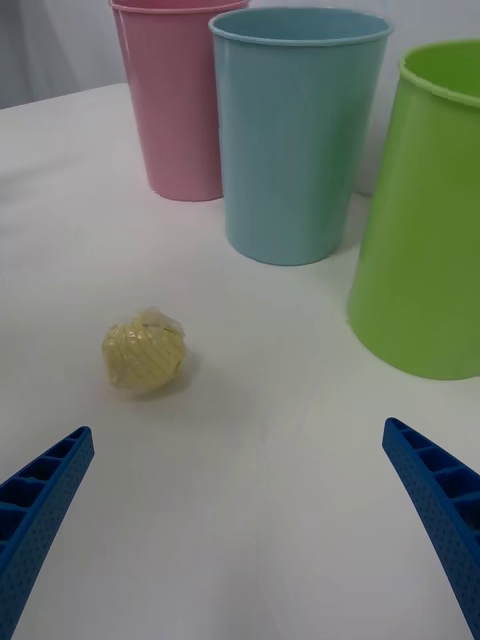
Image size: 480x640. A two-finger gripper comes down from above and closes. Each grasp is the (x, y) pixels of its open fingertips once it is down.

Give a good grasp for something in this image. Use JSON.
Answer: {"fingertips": [[97, 366], [192, 340]]}

